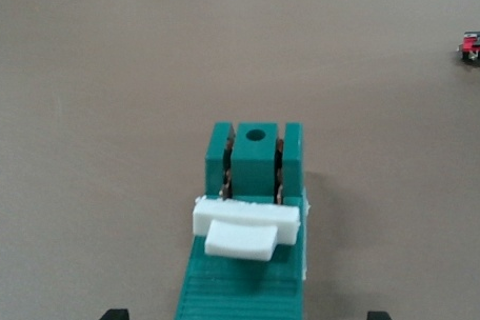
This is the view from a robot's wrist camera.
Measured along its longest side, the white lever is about 4 cm.
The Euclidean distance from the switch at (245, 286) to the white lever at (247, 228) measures 2 cm.
